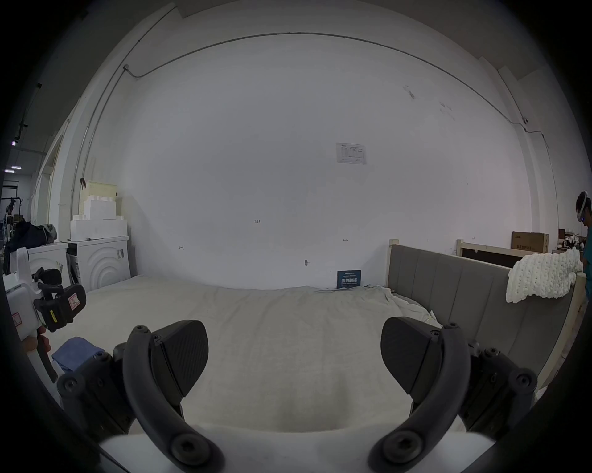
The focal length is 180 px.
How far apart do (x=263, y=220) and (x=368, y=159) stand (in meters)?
0.903

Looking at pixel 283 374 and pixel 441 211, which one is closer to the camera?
pixel 283 374

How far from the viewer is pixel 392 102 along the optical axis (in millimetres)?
1126

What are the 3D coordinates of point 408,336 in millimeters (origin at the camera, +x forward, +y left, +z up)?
(65, -54, -49)

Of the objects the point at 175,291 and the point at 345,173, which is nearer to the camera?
the point at 175,291

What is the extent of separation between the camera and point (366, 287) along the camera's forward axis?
3.631 feet

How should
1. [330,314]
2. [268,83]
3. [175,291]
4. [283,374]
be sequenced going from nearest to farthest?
[283,374] → [330,314] → [175,291] → [268,83]

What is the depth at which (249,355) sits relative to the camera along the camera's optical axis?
0.482m

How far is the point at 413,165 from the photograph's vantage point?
1164 mm

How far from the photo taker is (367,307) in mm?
805

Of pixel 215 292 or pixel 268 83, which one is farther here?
pixel 268 83

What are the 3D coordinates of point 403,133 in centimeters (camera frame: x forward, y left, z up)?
(114.6, -91.4, 88.6)

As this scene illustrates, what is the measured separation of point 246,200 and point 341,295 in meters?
0.892

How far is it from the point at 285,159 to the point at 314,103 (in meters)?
0.567

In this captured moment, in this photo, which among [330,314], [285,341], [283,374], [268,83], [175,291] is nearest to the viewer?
[283,374]

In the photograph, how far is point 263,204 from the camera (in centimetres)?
118.5

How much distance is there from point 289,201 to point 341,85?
1.173m

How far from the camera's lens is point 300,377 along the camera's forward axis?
397 mm

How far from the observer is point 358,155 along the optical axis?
3.818ft

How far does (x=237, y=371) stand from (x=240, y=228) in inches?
37.18

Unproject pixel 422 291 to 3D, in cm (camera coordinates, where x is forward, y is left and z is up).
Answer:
(68.7, -62.0, -26.7)

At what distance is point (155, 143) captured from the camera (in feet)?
3.748

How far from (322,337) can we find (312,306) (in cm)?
28.9
